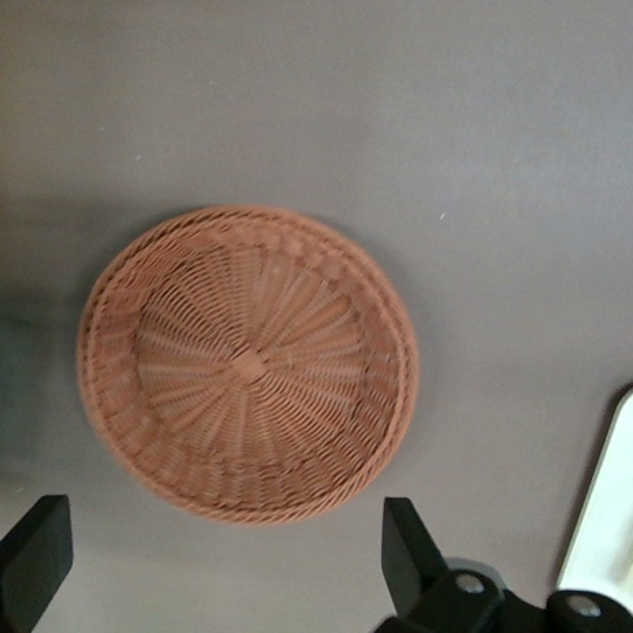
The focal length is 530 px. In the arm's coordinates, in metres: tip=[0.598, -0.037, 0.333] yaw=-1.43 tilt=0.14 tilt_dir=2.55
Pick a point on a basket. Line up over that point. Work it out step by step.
Basket: at (246, 365)
Going straight down, the gripper lands at: (288, 297)
Gap right in the image ≈ -0.039 m
Gap up in the image ≈ -0.064 m
Image right, in the arm's axes = (cos(yaw), sin(yaw)) = (cos(-1.43), sin(-1.43)) = (0.140, -0.990)
Image up, in the arm's axes = (-sin(yaw), cos(yaw)) = (0.990, 0.140)
Move = gap right × image right + gap up × image up = -0.039 × (0.140, -0.990) + (-0.064) × (0.990, 0.140) = (-0.069, 0.030) m
Goal = tip + move = (0.598, -0.037) + (-0.069, 0.030) = (0.529, -0.007) m
Length of the move = √((-0.069)² + 0.030²) = 0.075 m
Lined up before moving (within 0.02 m)? 0.075 ≥ 0.02, so no
